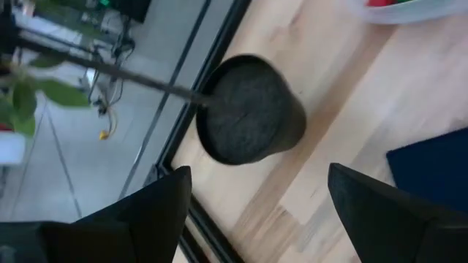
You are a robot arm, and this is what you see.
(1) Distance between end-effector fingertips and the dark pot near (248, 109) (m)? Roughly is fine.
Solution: 0.16
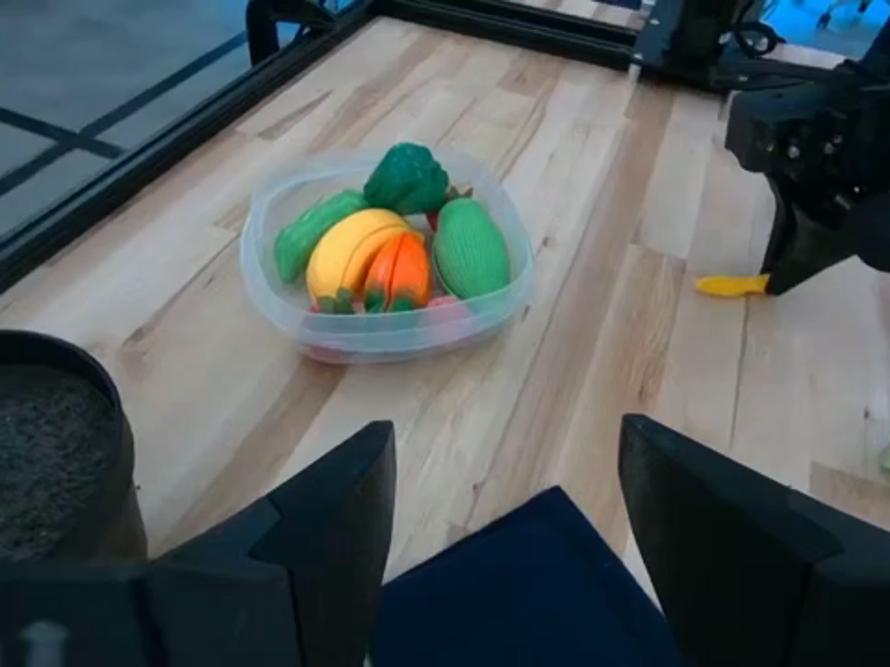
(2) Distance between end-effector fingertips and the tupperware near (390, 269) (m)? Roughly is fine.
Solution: 0.26
